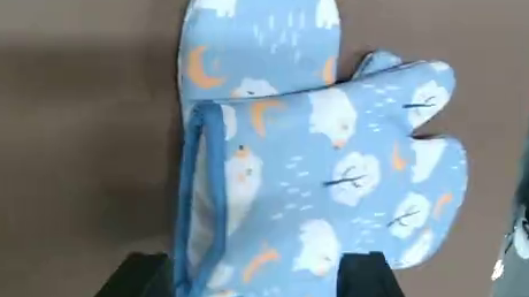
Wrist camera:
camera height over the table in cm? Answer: It's 25.8 cm up.
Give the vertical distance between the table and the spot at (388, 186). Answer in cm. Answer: It's 3.7 cm up.
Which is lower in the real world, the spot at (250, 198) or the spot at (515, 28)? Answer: It's the spot at (515, 28).
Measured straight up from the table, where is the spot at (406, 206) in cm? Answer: Its height is 3.5 cm.
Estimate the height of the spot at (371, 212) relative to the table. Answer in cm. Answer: It's 3.8 cm up.
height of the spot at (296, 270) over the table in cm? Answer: It's 4.0 cm up.
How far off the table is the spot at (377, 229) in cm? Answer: It's 3.6 cm up.
